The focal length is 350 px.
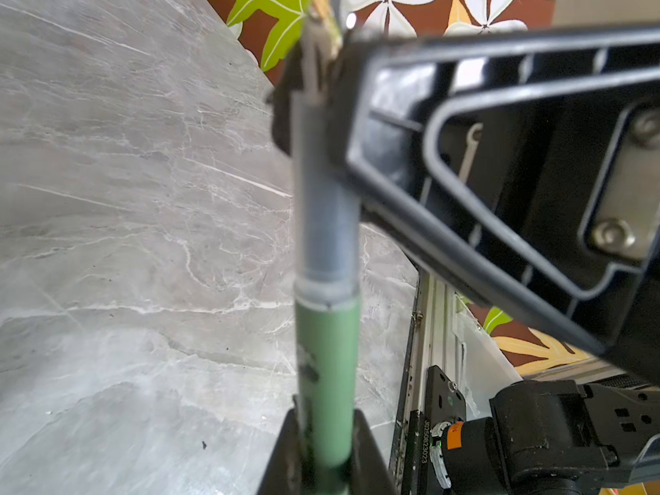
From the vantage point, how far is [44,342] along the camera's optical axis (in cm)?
18.4

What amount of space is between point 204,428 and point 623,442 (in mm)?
316

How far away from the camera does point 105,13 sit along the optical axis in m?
0.314

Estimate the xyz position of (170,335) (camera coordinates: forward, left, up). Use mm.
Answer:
(235, 108, -55)

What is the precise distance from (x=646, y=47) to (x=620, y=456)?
0.330 metres

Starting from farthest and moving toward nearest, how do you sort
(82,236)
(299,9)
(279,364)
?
(299,9), (279,364), (82,236)

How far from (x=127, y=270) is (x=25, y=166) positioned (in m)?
0.085

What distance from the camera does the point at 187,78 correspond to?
36.0 cm

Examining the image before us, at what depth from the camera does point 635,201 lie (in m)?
0.073

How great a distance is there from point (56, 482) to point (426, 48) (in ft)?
0.745

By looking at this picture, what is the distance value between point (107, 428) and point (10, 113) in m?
0.195

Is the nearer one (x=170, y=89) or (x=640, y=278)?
(x=640, y=278)

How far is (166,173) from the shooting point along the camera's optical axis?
288 millimetres

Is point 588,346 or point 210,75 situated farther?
point 210,75

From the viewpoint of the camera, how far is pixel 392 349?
419mm

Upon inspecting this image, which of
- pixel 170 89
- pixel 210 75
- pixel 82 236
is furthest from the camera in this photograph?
pixel 210 75

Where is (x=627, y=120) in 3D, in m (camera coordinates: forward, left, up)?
(0.071, -0.060, 0.024)

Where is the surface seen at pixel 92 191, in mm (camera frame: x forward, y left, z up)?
(236, 165, 37)

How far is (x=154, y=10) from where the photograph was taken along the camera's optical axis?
0.369m

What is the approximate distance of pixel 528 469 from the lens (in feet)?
0.956

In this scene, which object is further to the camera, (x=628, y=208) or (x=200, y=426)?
(x=200, y=426)

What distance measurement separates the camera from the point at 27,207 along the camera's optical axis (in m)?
0.204

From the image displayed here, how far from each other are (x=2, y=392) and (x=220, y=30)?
0.439 meters
